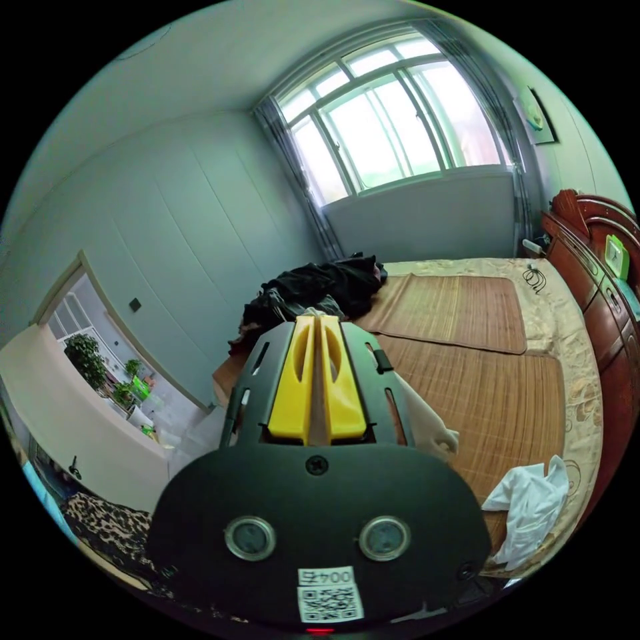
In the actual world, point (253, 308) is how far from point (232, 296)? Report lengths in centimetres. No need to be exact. 90 cm
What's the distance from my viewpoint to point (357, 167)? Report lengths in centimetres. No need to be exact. 178 cm
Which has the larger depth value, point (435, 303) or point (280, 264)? point (280, 264)
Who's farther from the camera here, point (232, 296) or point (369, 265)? point (232, 296)
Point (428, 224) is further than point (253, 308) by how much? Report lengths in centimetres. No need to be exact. 43 cm
